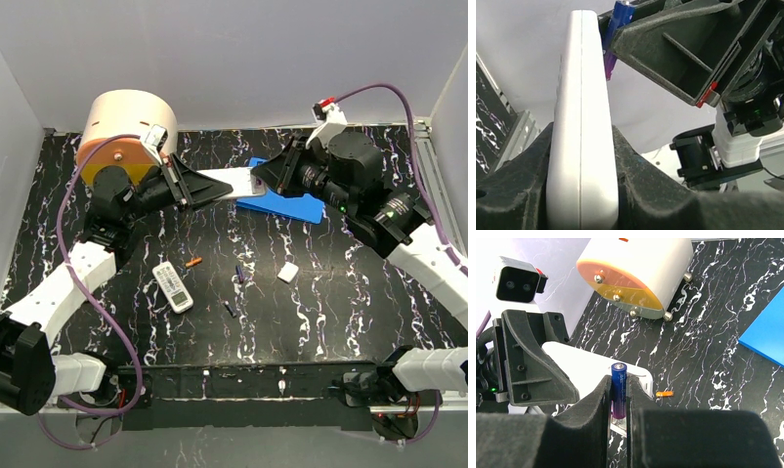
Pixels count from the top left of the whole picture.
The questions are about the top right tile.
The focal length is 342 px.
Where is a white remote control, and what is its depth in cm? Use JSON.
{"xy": [582, 83], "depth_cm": 11.2}
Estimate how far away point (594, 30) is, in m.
0.155
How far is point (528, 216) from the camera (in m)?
0.065
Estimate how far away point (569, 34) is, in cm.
15.3
